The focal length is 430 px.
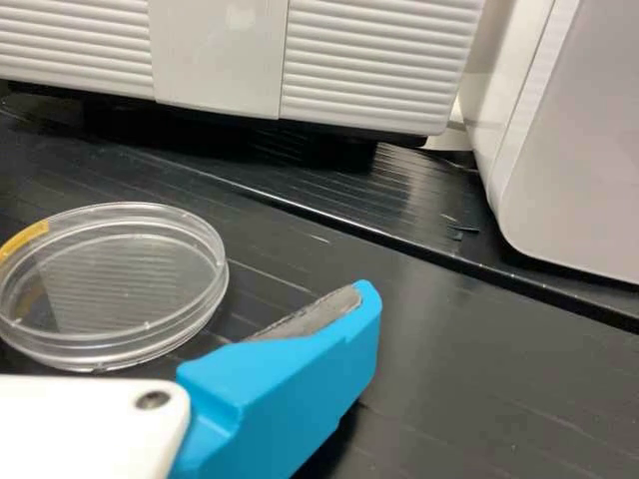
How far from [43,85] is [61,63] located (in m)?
0.027

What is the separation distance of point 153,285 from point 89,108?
24.2 centimetres

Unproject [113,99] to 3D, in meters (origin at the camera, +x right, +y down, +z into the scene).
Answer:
(-0.148, -0.100, 0.314)

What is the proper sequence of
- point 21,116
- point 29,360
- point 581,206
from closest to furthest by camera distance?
point 29,360, point 581,206, point 21,116

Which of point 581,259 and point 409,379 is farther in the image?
point 581,259

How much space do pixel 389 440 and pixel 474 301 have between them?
97mm

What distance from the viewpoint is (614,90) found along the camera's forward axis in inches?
7.82

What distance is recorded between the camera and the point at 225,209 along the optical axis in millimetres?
267

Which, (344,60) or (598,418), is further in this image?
(344,60)

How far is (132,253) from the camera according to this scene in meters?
0.216

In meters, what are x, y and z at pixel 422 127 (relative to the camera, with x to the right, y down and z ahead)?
(0.077, -0.084, 0.328)

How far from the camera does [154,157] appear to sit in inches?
12.19

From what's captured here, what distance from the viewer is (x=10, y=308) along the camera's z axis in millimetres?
178

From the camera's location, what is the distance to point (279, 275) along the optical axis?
22.1 cm

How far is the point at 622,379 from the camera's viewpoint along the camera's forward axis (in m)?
0.194

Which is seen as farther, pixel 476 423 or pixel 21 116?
pixel 21 116

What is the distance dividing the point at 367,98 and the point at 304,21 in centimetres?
6.7

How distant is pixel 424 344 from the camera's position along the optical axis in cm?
19.5

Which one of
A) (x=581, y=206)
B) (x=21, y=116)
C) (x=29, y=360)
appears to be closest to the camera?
(x=29, y=360)

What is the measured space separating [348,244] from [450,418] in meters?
0.112

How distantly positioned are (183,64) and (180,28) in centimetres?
2.2

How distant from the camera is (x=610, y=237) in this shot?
0.237m

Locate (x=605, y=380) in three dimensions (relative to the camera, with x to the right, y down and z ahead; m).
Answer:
(0.125, 0.062, 0.192)
